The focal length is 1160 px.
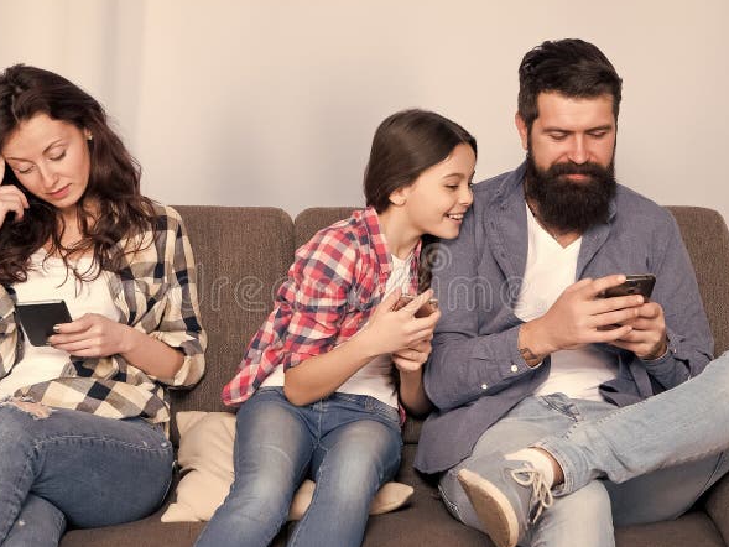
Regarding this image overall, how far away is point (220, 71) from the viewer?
3.69m

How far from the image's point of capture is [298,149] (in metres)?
3.75

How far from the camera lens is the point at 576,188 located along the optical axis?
267 centimetres

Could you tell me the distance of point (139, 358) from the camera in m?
2.68

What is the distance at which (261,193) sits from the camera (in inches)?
149

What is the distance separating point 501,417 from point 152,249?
92 cm

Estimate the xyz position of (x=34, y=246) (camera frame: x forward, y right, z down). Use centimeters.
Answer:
(272, -78, -6)

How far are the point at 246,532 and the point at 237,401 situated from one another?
1.74 ft

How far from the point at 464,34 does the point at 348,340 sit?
152 centimetres

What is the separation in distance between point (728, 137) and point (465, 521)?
1.93 m

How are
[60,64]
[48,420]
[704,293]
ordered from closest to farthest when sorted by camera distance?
[48,420] < [704,293] < [60,64]

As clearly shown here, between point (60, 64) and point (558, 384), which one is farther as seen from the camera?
point (60, 64)

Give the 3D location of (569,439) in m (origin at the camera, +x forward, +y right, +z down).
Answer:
(2.28, 0.40, 0.33)

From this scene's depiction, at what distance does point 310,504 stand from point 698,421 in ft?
2.59

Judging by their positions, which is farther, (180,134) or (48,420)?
(180,134)

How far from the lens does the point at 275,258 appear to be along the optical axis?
2991 mm

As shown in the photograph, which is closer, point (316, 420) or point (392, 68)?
point (316, 420)

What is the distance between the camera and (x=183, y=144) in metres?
3.73

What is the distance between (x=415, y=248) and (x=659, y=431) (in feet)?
2.55

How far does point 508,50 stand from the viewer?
3698mm

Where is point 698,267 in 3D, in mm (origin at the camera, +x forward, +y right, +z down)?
(2940, 846, -14)

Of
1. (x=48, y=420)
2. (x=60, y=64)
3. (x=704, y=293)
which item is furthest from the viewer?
(x=60, y=64)

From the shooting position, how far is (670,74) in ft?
12.2
